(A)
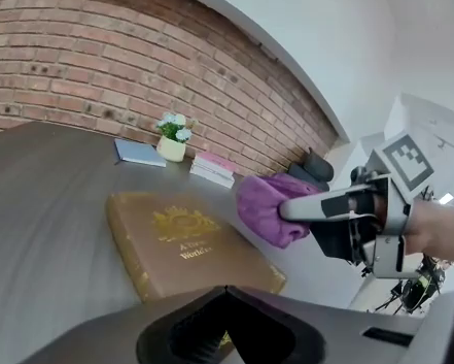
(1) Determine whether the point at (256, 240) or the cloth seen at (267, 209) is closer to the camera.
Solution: The cloth seen at (267, 209)
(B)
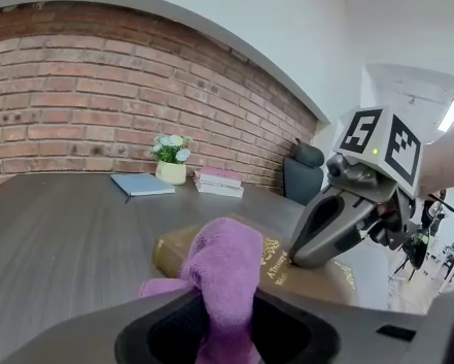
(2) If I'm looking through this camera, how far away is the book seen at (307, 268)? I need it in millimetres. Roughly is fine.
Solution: About 152 millimetres
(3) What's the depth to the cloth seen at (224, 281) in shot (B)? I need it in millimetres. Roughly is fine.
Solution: About 70 millimetres
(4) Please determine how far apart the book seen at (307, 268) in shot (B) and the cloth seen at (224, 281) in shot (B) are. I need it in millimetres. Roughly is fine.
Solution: About 134 millimetres
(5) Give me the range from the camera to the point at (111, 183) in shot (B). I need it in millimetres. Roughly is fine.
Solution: About 425 millimetres
